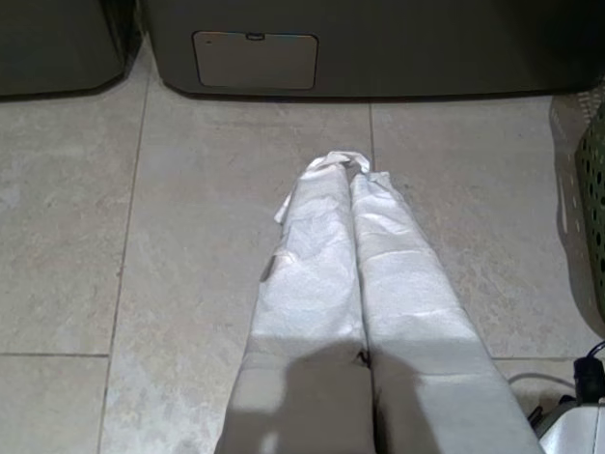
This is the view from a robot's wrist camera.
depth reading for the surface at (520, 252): 842 millimeters
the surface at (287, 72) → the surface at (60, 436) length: 545 millimeters
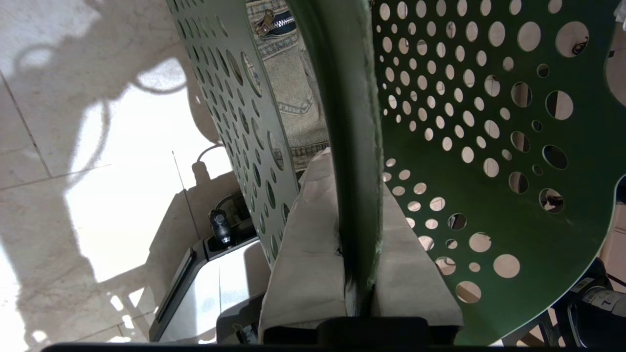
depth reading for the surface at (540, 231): 198 millimeters
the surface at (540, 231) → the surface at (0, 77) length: 894 millimeters
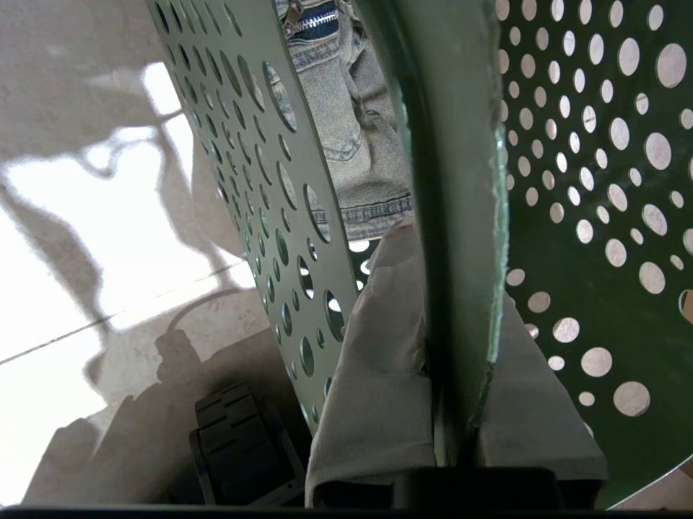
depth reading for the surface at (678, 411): 195 millimeters
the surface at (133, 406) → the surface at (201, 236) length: 186 millimeters
